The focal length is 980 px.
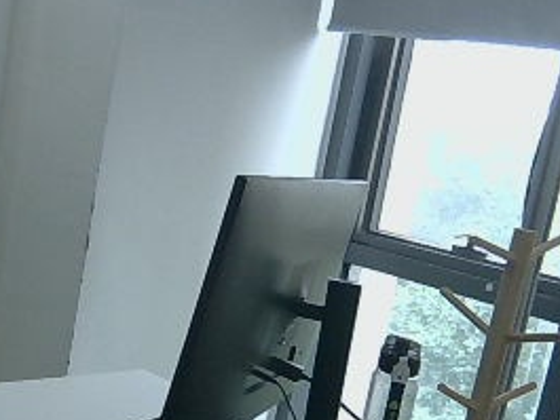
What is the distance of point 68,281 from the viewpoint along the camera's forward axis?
239.7 cm

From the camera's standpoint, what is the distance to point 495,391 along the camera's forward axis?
109.2 cm

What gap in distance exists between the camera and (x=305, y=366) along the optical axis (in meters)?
1.395

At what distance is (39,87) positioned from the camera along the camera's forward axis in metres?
2.469

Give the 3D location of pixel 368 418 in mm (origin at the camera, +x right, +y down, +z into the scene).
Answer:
(128, 302, 1417)

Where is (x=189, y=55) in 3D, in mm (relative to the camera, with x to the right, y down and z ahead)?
(-233, -390, 2546)

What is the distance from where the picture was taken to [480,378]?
1.091m

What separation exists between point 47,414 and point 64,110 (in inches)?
43.95

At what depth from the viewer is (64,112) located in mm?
2421

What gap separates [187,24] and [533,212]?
1390mm

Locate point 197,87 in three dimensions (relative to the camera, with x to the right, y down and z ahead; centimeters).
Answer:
(-21.6, -31.6, 259.1)

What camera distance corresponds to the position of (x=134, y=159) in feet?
8.042

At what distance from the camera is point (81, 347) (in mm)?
2420

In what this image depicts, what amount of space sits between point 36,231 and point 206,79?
0.595 m

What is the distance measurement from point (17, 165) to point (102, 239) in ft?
1.035

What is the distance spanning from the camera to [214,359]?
103.0 centimetres
